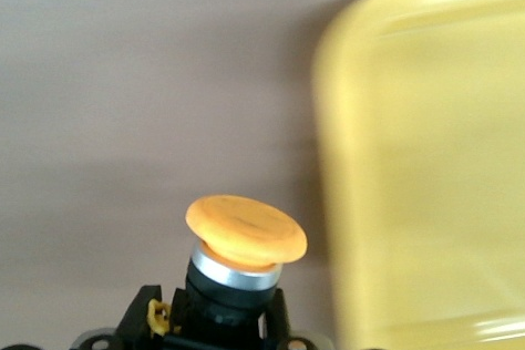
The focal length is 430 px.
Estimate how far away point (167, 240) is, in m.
0.256
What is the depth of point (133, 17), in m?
0.213
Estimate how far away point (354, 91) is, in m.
0.228
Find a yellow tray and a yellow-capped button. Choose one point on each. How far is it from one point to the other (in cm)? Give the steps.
Yellow tray: pixel (454, 82), depth ≈ 23.0 cm
Yellow-capped button: pixel (245, 230), depth ≈ 13.3 cm
Gap across the image ≈ 13.0 cm
Depth gap = 23.0 - 13.3 = 9.7 cm
Total distance = √(gap across the image² + depth gap²) = √(13.0² + 9.7²) = 16.2 cm
